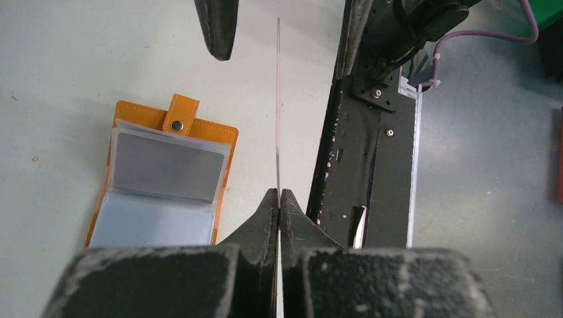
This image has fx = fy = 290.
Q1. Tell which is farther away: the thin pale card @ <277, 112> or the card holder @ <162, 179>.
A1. The thin pale card

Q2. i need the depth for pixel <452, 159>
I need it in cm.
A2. 40.3 centimetres

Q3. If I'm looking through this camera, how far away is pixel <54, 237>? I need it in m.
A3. 0.226 metres

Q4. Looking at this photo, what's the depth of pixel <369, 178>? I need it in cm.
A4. 34.5 centimetres

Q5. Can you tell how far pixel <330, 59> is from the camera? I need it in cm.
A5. 37.4 centimetres

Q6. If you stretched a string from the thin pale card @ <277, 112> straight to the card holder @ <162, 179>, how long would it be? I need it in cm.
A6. 14.5 centimetres

